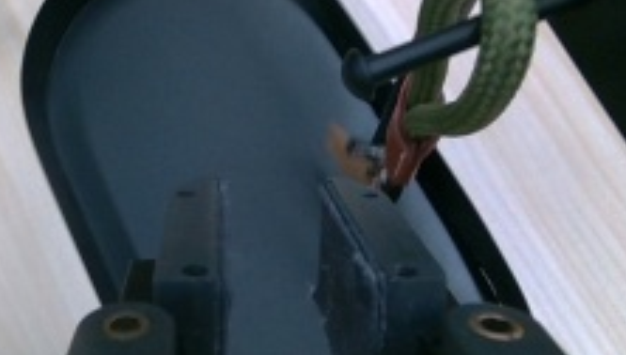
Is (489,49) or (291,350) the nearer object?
(489,49)

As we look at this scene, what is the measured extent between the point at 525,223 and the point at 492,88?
7.85 inches

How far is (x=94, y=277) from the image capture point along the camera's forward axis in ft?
0.873

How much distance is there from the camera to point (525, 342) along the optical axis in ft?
0.231

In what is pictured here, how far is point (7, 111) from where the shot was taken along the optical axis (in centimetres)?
29.4

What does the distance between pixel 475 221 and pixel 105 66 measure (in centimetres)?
19.0

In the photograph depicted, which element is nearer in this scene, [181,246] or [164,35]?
[181,246]

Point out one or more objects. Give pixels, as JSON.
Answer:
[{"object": "keychain", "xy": [455, 66]}]

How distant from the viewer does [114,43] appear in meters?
0.304

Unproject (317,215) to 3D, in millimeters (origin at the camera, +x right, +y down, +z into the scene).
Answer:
(1, 18, 286)

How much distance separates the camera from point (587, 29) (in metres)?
0.113

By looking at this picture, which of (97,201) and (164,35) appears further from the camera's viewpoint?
(164,35)

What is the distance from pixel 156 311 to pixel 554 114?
0.273m

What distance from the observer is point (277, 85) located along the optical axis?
30.1 cm

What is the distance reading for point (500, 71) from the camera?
10.4cm

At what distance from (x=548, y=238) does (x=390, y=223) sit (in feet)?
0.728

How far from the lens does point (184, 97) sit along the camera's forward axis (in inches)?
11.73

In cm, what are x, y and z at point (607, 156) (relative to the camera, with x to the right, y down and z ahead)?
(13.2, -0.9, 30.2)
